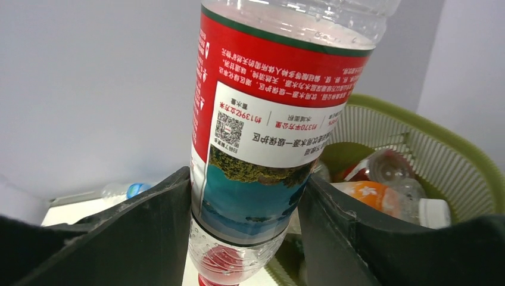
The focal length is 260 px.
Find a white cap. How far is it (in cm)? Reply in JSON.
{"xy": [433, 208], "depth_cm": 22.4}
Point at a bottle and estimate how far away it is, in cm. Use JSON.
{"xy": [284, 50], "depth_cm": 6.7}
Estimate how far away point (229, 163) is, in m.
0.090
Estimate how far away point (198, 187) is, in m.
0.108
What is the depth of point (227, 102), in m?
0.079
